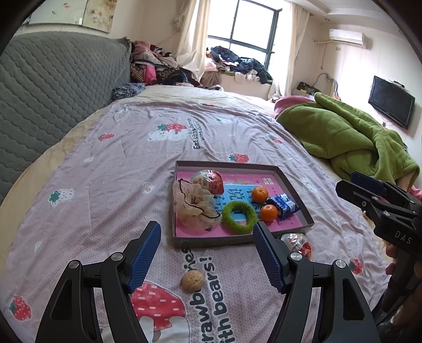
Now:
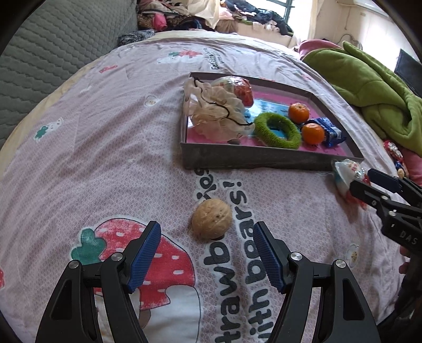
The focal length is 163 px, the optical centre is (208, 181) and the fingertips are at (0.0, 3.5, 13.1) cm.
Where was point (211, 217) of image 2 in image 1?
[192, 281]
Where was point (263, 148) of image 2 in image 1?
[225, 237]
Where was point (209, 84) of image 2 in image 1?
[190, 181]
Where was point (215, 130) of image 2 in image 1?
[194, 222]
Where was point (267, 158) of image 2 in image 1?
[228, 241]
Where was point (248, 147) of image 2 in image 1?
[215, 237]
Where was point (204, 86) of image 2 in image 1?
[187, 188]
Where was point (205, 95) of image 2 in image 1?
[187, 198]
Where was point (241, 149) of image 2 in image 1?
[211, 238]
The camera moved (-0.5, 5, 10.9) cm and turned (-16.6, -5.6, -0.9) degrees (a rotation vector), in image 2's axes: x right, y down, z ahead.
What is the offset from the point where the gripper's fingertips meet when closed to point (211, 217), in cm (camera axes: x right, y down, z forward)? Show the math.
In image 1: (192, 281)
Lens distortion: too large to triangulate
Depth by eye: about 12.3 cm
Right of the camera = (x - centre x) * depth / focal length = (211 - 208) * 12.3 / 163 = 0.2 cm
Down from the camera = (y - centre y) * depth / focal length = (217 - 181) * 12.3 / 163 = 2.7 cm
Offset = (right, down, depth) - fingertips = (0.2, 2.7, 12.3) - (0.0, 3.5, 13.1) = (0.2, -0.8, -0.8) cm
Between the fingers? yes
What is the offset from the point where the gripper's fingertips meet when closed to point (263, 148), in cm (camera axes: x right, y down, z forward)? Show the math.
In image 1: (225, 237)
Lens distortion: too large to triangulate
Depth by eye: about 16.1 cm
Right of the camera: about 5.7 cm
Down from the camera: about -3.3 cm
Offset = (right, down, depth) - fingertips = (5.7, -3.3, 16.1) - (0.0, 3.5, 13.1) = (5.7, -6.8, 3.0) cm
Between the fingers? no
